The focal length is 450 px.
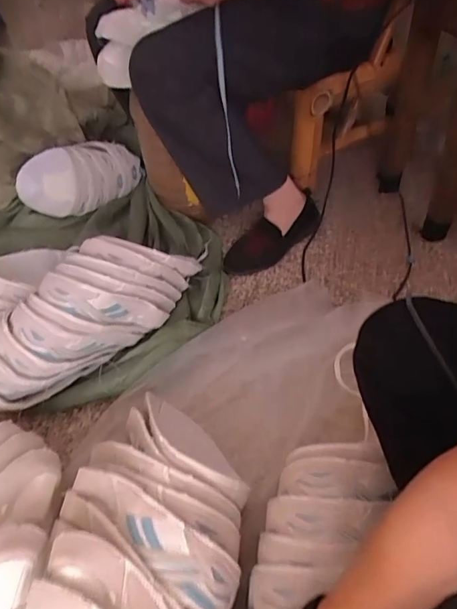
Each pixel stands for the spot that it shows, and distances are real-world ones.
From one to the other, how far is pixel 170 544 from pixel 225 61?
672mm

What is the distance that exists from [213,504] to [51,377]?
1.074ft

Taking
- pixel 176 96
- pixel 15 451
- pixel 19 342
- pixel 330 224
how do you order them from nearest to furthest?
pixel 15 451, pixel 19 342, pixel 176 96, pixel 330 224

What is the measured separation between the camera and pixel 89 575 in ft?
1.43

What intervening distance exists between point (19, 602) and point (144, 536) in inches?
5.32

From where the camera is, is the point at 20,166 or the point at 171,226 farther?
the point at 20,166

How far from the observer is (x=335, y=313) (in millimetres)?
736

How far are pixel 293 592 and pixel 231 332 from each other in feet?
1.32

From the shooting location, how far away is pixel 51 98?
1.04 m

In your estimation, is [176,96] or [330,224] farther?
[330,224]

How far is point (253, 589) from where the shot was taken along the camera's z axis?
488 mm

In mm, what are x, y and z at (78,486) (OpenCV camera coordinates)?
(-178, 216, 533)

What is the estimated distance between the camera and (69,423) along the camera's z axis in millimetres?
733

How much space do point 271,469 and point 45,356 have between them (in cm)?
37.2

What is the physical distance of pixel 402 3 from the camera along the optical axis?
2.649 feet

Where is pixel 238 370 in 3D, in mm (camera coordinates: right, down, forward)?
(17, 110, 754)

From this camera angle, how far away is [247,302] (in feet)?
2.85

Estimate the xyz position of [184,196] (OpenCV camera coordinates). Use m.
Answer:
(-0.096, -0.234, 0.979)

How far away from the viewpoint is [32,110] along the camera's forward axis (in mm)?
1031

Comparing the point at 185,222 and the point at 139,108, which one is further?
the point at 185,222

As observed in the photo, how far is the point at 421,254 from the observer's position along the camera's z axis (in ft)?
3.01

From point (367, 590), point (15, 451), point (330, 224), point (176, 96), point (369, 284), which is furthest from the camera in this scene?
point (330, 224)

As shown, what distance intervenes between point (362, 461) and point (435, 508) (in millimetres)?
218
